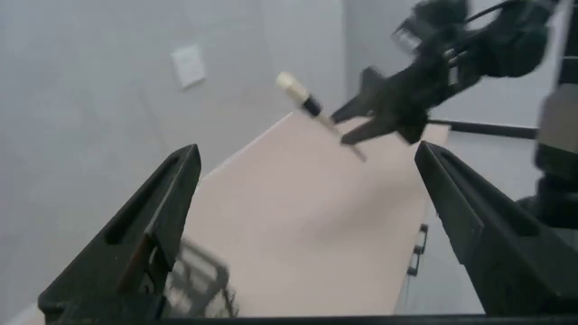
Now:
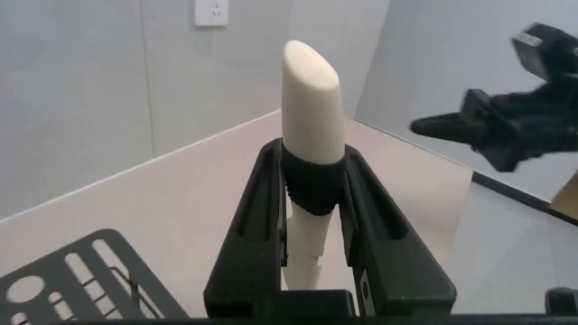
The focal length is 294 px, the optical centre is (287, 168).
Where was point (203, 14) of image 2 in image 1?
[186, 77]
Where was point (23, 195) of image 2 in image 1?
hidden
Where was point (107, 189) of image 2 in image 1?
hidden
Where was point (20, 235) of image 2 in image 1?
hidden
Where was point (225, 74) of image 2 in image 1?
[217, 113]
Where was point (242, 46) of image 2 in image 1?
[223, 87]
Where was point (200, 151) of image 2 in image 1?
[217, 178]
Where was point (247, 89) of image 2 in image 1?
[239, 118]
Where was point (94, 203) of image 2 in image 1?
hidden
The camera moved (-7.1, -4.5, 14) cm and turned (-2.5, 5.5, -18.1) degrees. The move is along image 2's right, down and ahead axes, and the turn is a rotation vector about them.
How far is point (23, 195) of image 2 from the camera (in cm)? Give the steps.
Same point in image 1: hidden, so can't triangulate
Depth by eye ≈ 44.8 cm
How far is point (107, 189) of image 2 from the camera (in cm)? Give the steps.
Same point in image 1: hidden, so can't triangulate
Depth by eye ≈ 53.1 cm
